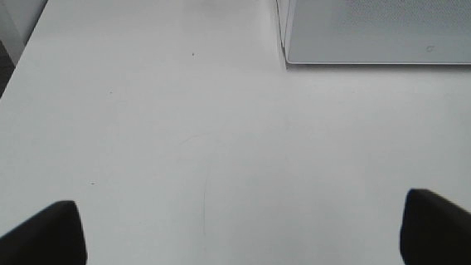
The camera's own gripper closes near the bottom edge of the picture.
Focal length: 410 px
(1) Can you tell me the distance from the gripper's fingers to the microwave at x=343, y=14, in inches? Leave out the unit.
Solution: 16.3
